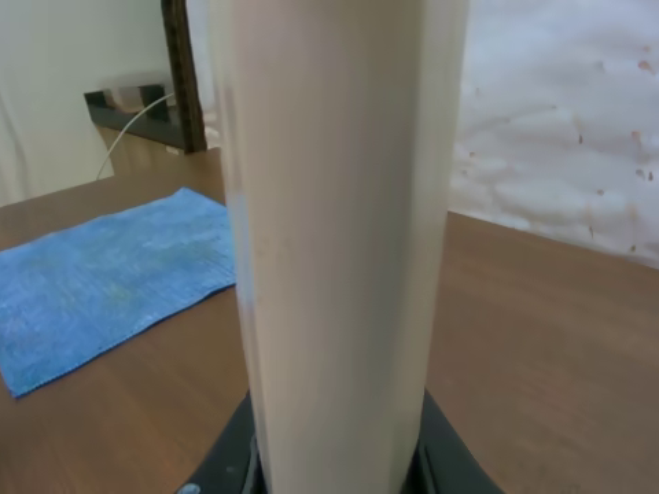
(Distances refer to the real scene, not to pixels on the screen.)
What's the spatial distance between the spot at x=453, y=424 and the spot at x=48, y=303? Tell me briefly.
Just about 40 cm.
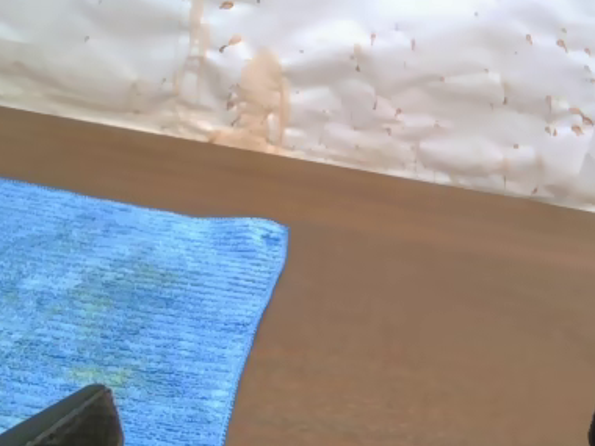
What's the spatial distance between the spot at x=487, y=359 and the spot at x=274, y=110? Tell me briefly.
Just about 38 cm.
